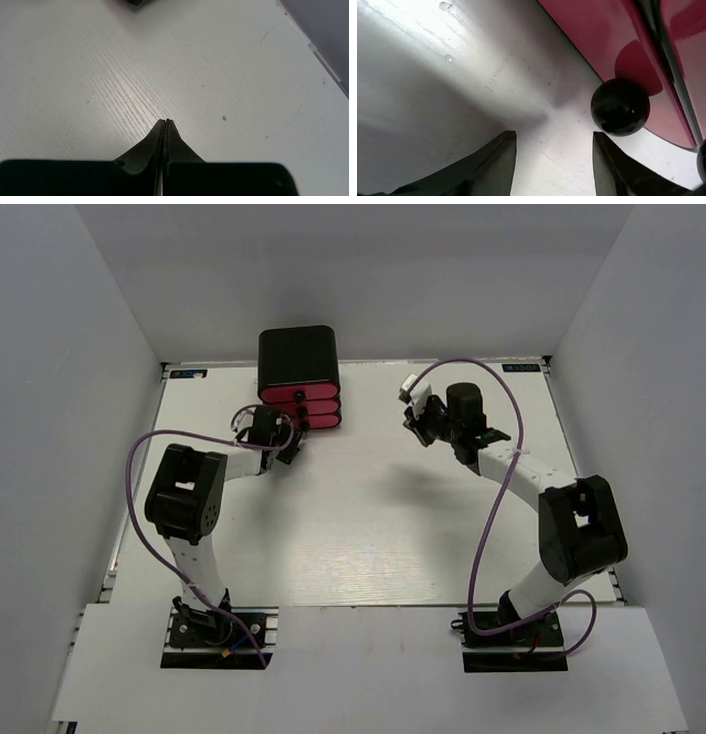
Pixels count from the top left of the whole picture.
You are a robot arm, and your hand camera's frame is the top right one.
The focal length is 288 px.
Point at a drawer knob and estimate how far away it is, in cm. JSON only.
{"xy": [619, 106], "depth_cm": 13.5}
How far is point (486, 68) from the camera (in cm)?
12.7
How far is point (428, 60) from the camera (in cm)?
10.8
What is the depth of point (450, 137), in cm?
12.7
